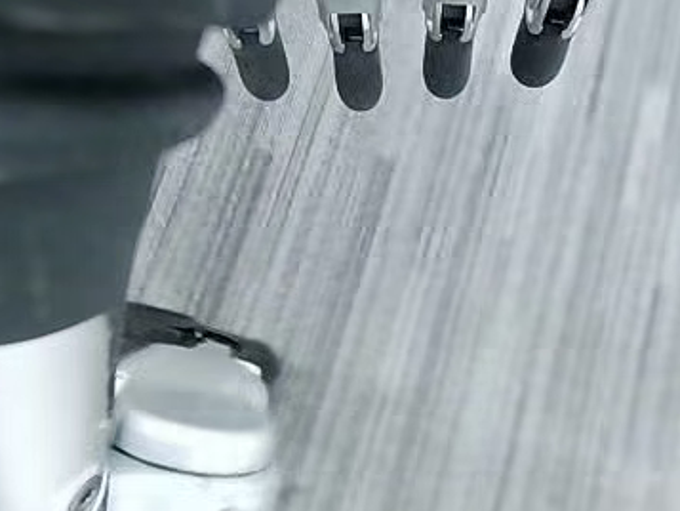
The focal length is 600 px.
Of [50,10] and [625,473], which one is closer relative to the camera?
[50,10]

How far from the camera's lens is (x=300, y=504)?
588 mm

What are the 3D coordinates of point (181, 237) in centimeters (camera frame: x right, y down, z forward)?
(-15.6, -1.8, 59.2)

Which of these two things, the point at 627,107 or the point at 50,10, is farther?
the point at 627,107

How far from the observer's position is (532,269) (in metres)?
0.662

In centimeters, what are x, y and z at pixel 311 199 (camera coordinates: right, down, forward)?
(-2.9, -5.9, 62.3)

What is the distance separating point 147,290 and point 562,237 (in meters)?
0.448

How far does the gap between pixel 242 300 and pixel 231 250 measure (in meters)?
0.051

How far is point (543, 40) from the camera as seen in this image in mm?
156

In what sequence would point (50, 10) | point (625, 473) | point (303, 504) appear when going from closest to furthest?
point (50, 10) < point (303, 504) < point (625, 473)

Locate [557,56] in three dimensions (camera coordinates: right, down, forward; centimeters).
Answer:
(6.0, -5.5, 16.3)

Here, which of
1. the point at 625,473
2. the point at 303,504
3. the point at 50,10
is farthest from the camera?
the point at 625,473

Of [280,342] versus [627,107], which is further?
[627,107]

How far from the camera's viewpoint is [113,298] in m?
0.073

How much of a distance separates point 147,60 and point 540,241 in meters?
0.659

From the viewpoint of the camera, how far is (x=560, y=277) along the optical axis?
0.667 metres

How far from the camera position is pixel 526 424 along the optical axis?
64.1 cm

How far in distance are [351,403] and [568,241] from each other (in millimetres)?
301

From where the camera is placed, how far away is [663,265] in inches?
27.31

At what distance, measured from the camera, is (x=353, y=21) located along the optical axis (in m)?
0.163

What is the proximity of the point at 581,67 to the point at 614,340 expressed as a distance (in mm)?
317

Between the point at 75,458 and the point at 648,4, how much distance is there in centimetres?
84.7

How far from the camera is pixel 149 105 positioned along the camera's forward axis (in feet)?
0.182
